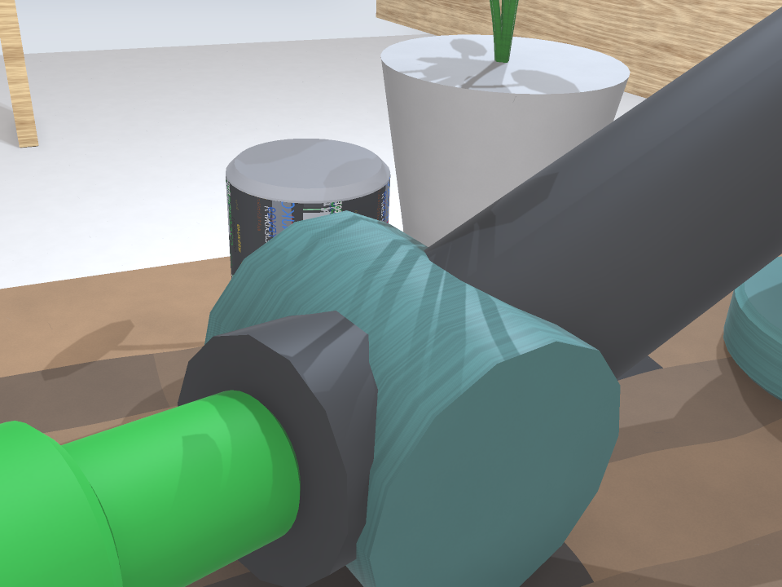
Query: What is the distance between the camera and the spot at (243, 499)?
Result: Estimated at 23.1 cm.
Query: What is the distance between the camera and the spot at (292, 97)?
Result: Estimated at 366.2 cm.
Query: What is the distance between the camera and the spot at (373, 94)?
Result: Estimated at 376.1 cm.
